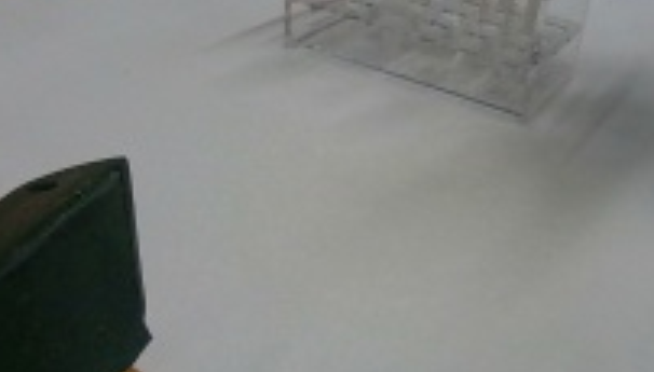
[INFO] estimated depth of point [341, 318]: 235 mm.
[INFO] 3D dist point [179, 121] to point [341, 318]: 150 mm.
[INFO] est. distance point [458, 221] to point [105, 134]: 164 mm.
